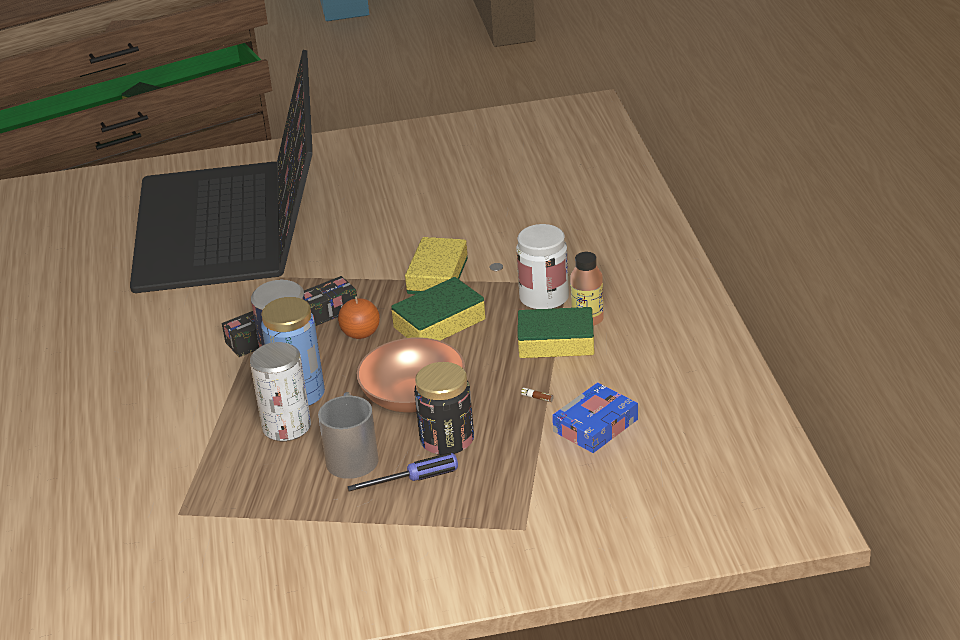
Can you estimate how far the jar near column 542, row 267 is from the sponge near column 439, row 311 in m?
Around 0.16 m.

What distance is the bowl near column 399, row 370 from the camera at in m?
Around 2.32 m.

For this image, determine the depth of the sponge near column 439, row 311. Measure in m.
Around 2.38 m.

